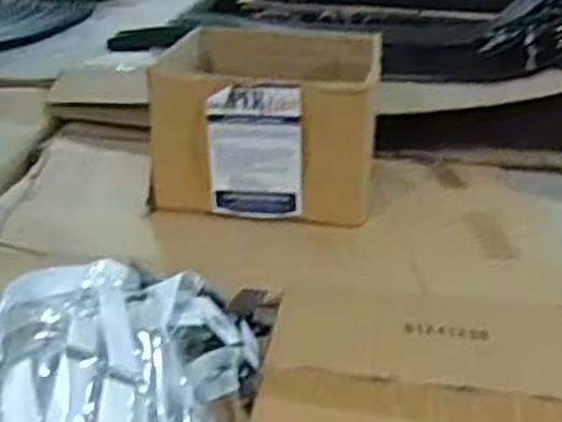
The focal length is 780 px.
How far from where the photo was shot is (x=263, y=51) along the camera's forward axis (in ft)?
4.823

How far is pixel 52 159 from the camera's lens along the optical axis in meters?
1.432

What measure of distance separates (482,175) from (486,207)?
5.43 inches

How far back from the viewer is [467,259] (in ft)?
3.819

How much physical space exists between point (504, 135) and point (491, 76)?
17.0 centimetres

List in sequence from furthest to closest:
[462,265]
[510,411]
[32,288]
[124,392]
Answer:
[462,265], [510,411], [32,288], [124,392]

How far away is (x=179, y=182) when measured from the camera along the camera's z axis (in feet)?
4.002

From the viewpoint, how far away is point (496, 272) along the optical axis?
111.4cm

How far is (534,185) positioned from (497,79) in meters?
0.493

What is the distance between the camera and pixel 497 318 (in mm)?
964

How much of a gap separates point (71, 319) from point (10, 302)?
5.7cm

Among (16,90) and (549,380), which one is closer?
(549,380)

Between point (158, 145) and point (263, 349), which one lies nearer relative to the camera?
point (263, 349)

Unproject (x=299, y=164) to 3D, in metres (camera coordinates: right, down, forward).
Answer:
(0.027, -0.070, 1.181)

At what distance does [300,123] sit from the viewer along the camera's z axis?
1157 mm

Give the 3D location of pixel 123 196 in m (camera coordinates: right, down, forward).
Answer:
(-0.260, -0.024, 1.294)

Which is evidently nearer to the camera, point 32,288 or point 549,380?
point 32,288

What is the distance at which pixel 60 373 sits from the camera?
0.617 metres

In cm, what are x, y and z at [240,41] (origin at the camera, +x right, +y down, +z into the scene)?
(-7.6, -31.7, 146.7)

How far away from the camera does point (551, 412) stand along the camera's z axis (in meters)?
0.806

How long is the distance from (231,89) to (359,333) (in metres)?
0.422

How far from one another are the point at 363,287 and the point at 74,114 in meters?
0.848

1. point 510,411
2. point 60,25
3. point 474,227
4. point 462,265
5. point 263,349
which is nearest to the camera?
point 510,411
